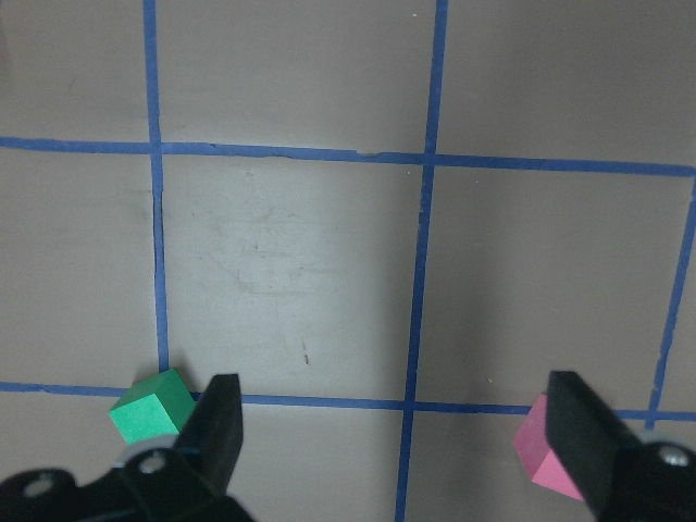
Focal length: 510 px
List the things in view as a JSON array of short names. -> ["green cube", "pink cube", "blue tape lines", "black gripper fingers", "grey surface"]
distance from camera to the spot at (25, 239) (millimeters)? Digits only. -> 463
Camera-to-pink cube at (537, 458) range (millimeters)? Digits only. -> 458
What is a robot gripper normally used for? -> It is used to grasp, hold and move objects.
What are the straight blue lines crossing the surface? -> Strips of blue tape
what depth is the spot at (396, 381) at
In millimeters, please. Digits only. -> 493
What distance separates the spot at (317, 347) from the pink cube at (537, 458) (millimeters)? Digits only. -> 224
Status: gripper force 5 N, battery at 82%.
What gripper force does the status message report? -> 5 N
